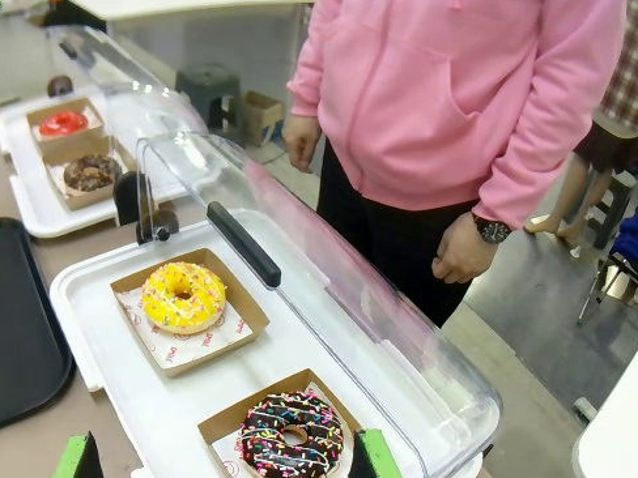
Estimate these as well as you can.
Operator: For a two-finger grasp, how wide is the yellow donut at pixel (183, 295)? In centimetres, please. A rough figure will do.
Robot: 9 cm
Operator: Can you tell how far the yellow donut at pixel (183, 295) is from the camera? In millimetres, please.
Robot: 533 mm
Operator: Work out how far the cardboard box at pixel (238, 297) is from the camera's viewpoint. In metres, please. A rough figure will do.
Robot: 0.54 m
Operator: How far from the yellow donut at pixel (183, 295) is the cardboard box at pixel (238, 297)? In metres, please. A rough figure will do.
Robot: 0.06 m
